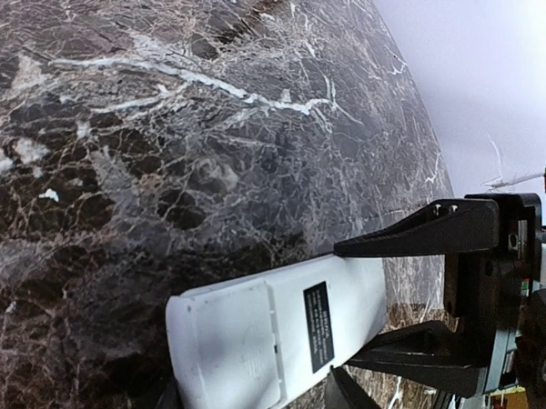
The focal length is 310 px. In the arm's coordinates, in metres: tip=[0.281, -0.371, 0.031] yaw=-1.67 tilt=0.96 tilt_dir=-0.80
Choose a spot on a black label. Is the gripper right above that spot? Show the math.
Black label: pixel (316, 295)
Where the gripper would land: (249, 383)
Gap right in the image ≈ 0.036 m
Gap up in the image ≈ 0.029 m
Image right, in the arm's axes = (cos(yaw), sin(yaw)) = (cos(-1.67), sin(-1.67)) = (-0.099, -0.995)
Image up, in the arm's axes = (-sin(yaw), cos(yaw)) = (0.995, -0.099)
Move = gap right × image right + gap up × image up = 0.036 × (-0.099, -0.995) + 0.029 × (0.995, -0.099) = (0.025, -0.039) m
New position = tip + move = (0.281, -0.371) + (0.025, -0.039) = (0.306, -0.410) m
Distance to move = √(0.025² + (-0.039)²) = 0.046 m
Lined up (within 0.02 m)? 0.046 ≥ 0.02, so no
